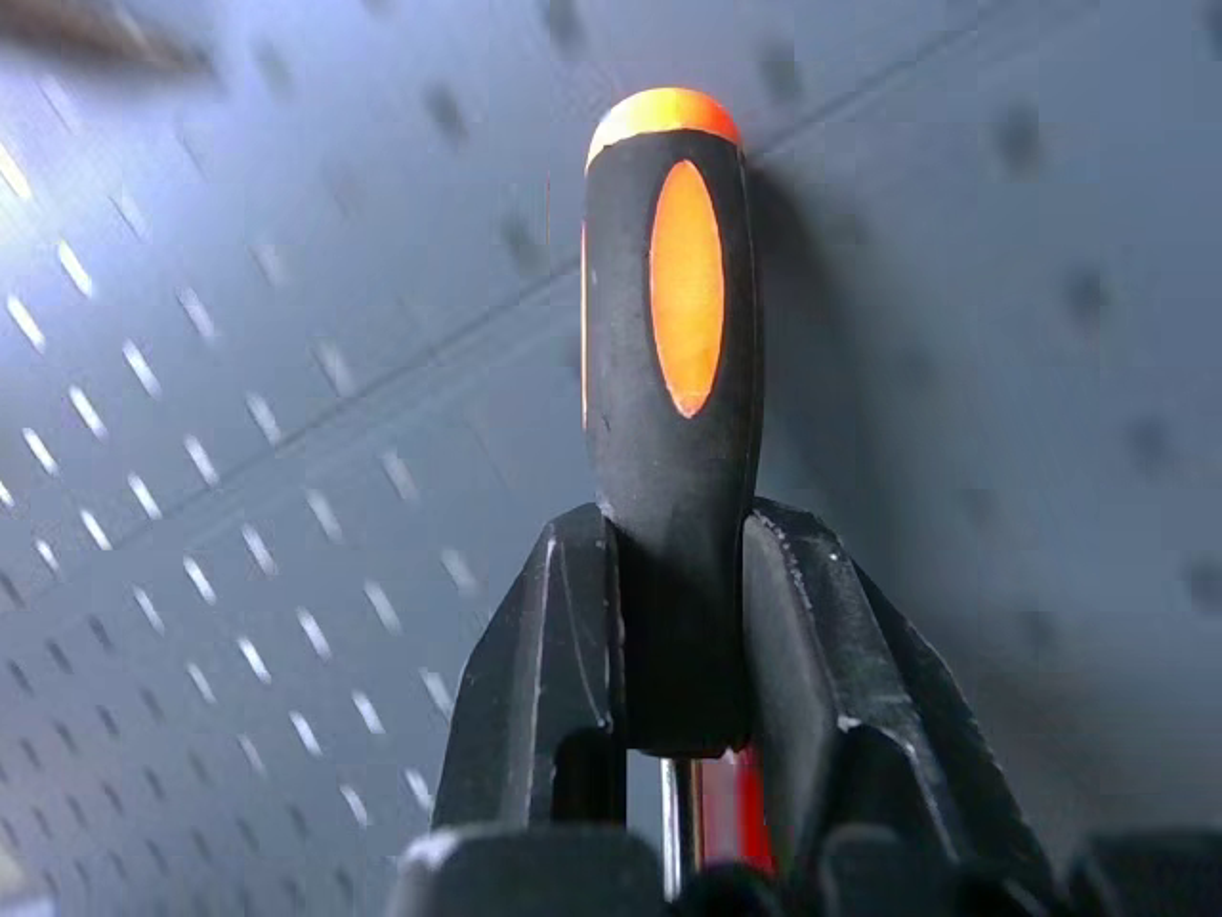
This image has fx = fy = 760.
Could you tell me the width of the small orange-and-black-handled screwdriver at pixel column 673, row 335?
Probably around 0.021 meters.
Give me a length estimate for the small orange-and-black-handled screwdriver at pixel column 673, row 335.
0.079 meters or so.
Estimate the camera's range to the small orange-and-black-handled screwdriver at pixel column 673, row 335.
It's 0.087 meters away.
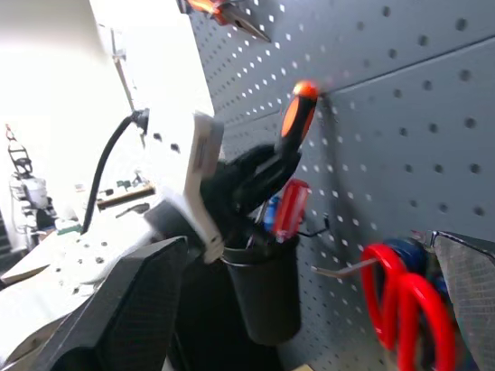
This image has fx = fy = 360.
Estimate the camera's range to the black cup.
It's 0.321 meters away.
